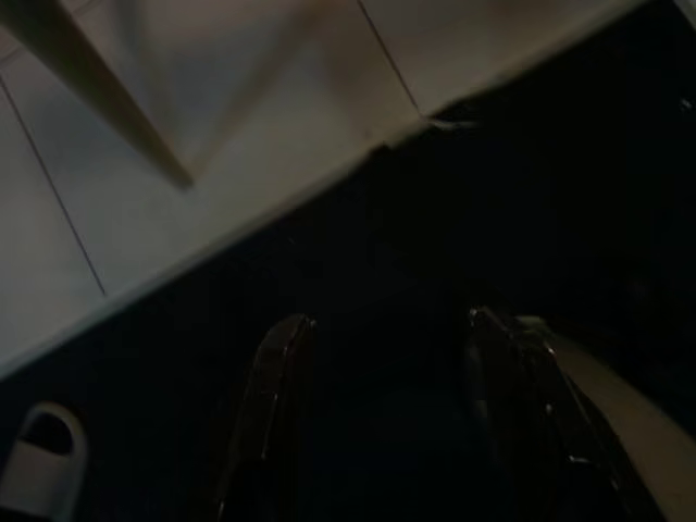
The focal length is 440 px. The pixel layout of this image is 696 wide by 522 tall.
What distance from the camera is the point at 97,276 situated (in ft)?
2.191

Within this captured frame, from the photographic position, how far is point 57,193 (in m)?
0.678

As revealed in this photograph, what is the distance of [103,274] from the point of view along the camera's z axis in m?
0.666

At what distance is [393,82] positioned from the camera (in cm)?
62.8
